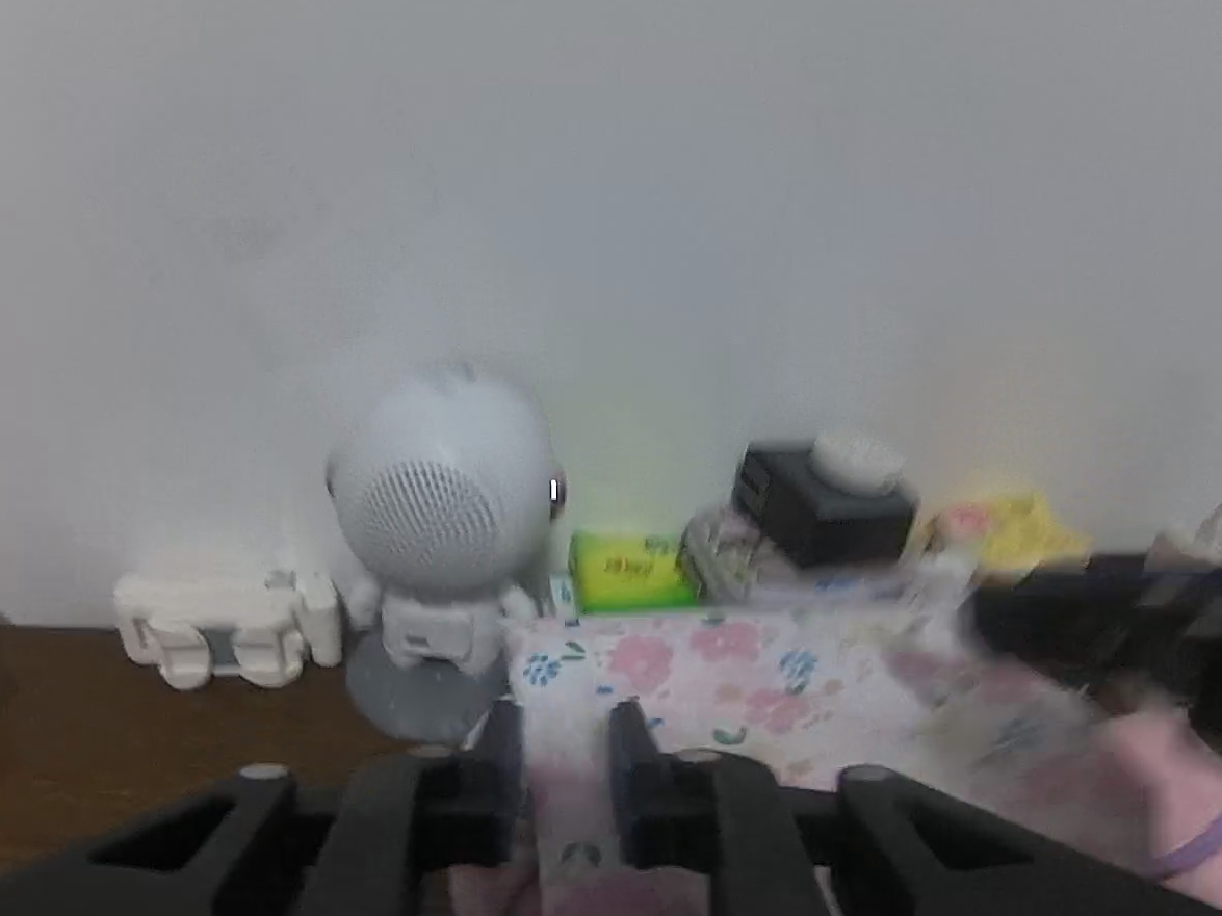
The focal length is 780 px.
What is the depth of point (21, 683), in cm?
27.5
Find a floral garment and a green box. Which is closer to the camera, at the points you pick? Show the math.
Floral garment: pixel (722, 672), depth ≈ 17.3 cm
Green box: pixel (631, 568), depth ≈ 31.2 cm
Compare the depths: 17.3 < 31.2
Closer to the camera: floral garment
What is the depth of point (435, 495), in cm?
23.2
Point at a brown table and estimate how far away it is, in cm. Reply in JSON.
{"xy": [77, 723], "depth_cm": 26.3}
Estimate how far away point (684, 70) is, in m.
0.23
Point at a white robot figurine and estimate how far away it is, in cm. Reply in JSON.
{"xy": [446, 537], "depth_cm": 23.6}
